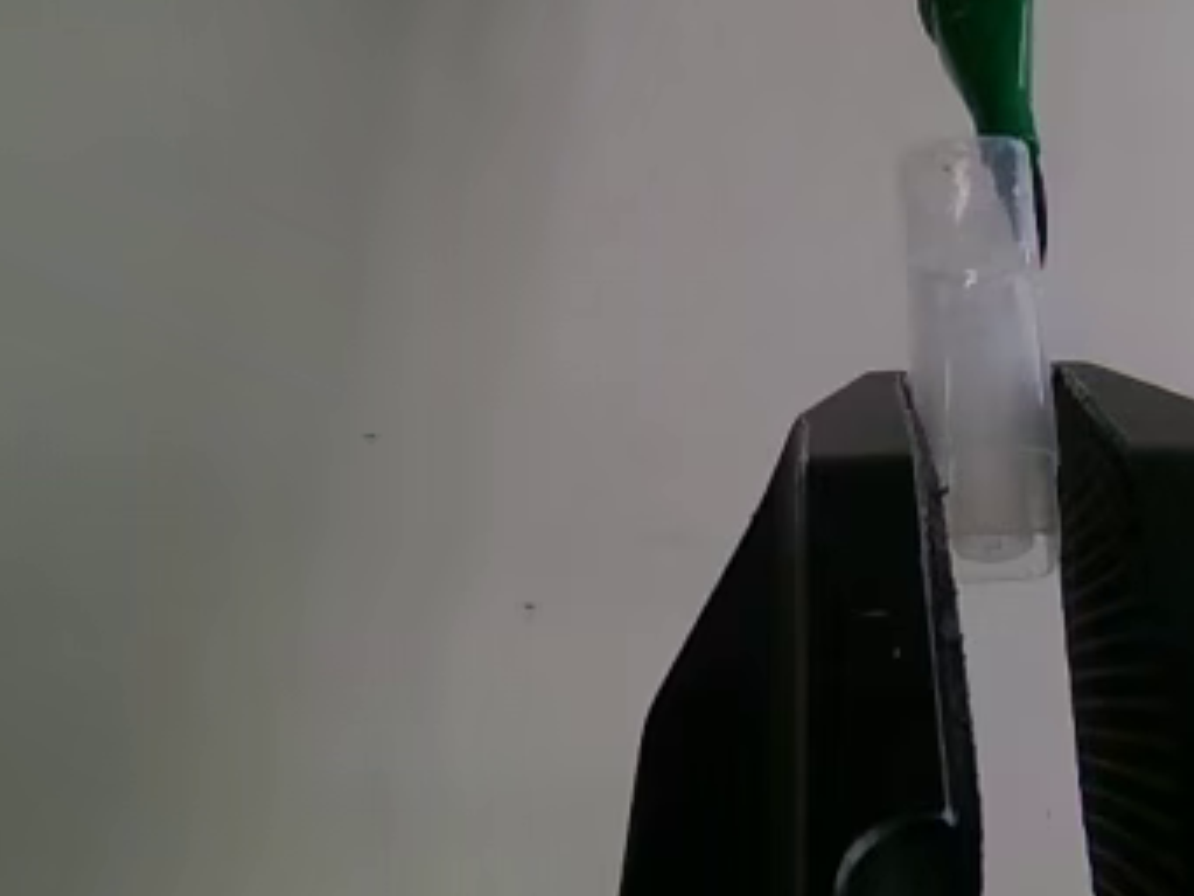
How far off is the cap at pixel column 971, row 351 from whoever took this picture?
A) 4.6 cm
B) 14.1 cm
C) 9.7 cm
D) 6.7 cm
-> C
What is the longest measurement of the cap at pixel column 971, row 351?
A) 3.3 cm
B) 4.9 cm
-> A
